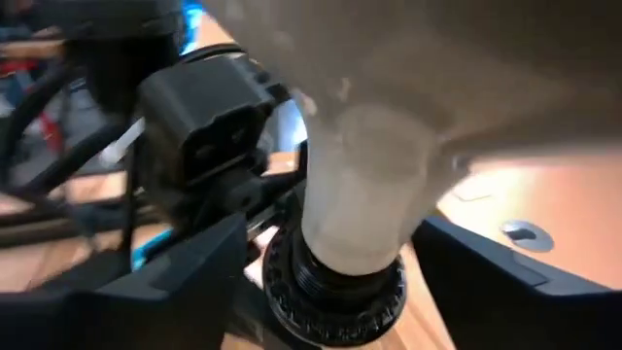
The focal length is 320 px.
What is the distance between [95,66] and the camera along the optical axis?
161mm

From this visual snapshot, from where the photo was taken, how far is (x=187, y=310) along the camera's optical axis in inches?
2.55

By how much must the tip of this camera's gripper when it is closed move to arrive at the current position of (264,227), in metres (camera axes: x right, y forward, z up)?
(-0.036, 0.069, -0.011)

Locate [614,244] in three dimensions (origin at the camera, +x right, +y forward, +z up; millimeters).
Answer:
(534, 543, -120)

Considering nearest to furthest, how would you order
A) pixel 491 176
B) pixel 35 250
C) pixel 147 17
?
pixel 147 17, pixel 35 250, pixel 491 176

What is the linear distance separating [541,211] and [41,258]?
2.962 feet

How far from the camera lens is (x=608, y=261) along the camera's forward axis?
51.0cm

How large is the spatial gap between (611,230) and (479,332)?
727 mm

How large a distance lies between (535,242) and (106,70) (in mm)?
651

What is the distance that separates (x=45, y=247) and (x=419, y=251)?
64.1 cm

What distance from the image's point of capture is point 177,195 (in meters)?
0.166

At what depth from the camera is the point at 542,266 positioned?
0.066 m

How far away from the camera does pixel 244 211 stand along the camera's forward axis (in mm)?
169

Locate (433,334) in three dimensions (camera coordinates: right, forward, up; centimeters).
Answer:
(16.1, 40.2, -20.6)

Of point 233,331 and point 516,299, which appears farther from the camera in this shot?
point 233,331

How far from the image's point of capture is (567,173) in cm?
74.5

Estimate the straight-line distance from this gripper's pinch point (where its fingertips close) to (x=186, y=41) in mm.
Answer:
133

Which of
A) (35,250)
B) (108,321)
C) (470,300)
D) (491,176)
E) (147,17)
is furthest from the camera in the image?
(491,176)

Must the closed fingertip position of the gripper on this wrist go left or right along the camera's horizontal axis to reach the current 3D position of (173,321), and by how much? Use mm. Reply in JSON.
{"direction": "left", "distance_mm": 36}

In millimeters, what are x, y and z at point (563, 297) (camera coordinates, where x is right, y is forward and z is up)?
(42, 52, -20)

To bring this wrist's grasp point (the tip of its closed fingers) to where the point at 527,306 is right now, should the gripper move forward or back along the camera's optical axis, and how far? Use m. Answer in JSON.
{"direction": "back", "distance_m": 0.051}

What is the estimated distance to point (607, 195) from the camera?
67.0 cm

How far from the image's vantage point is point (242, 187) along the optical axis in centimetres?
16.7

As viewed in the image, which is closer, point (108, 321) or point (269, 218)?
point (108, 321)

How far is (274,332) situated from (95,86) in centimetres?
15.7

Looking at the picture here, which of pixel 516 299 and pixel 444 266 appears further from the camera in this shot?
pixel 444 266

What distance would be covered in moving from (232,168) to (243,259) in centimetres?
7.7
